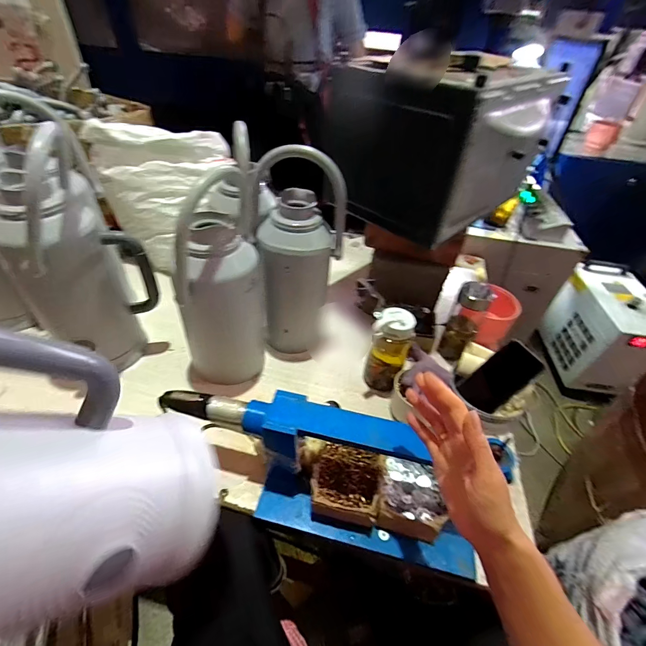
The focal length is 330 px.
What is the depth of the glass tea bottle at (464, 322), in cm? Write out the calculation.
Endpoints: (481, 282), (446, 361)
Actual span ≈ 20.7 cm
Span in pixels = √((481 − 446)² + (361 − 282)²) = 86 px
Depth = focal length × actual span / span in pixels = 330 × 20.7 / 86 = 79.4 cm
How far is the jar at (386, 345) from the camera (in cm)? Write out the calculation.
Endpoints: (402, 308), (369, 390)
Actual span ≈ 19.0 cm
Span in pixels = √((402 − 369)² + (390 − 308)²) = 88 px
Depth = focal length × actual span / span in pixels = 330 × 19.0 / 88 = 71.2 cm
